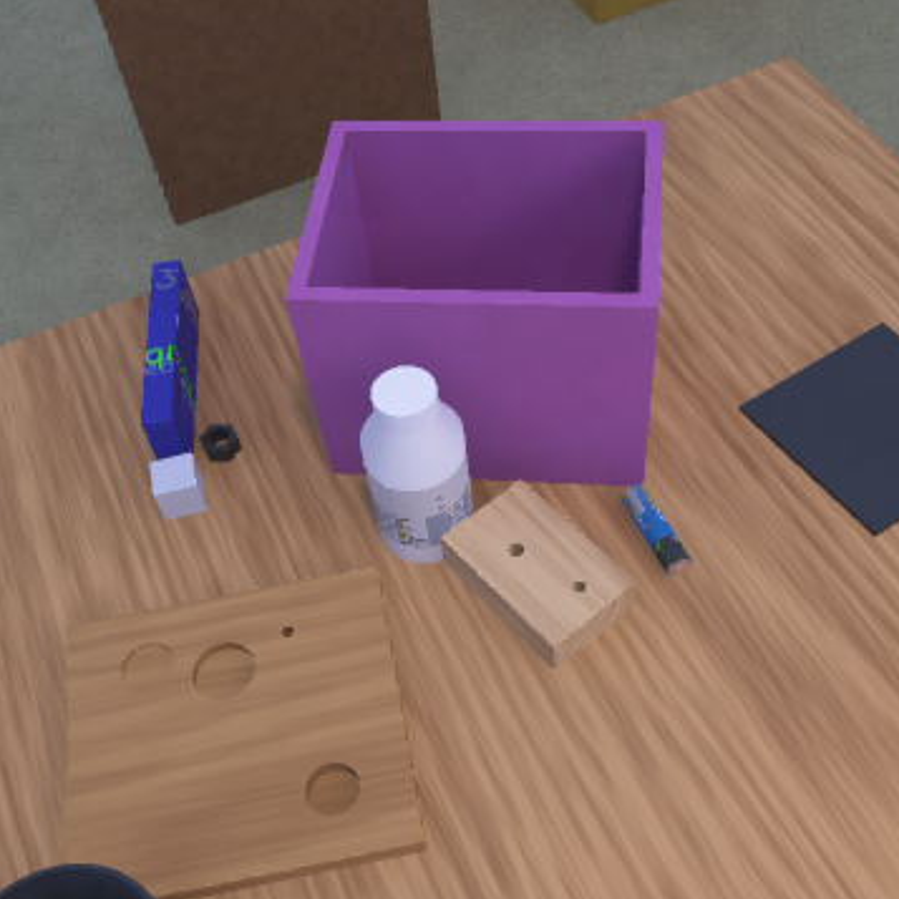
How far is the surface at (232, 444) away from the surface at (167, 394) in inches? 1.8 in
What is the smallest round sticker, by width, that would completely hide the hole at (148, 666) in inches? 1.0 in
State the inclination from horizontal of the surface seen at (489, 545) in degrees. 0°
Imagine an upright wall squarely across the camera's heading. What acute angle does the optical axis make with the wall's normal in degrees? 51°
